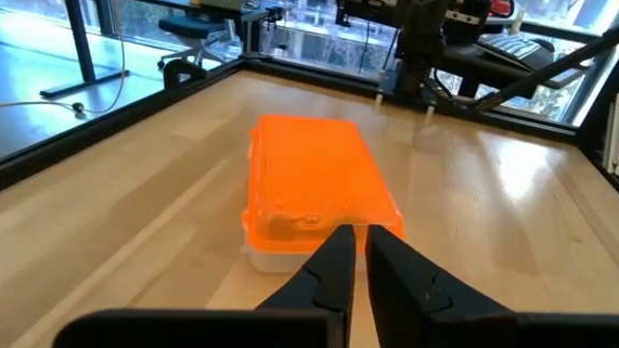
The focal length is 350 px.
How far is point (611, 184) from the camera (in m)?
0.568
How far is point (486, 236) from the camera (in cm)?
38.6
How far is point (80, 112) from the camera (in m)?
2.338
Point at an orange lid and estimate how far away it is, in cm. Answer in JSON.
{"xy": [318, 188], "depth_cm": 31.5}
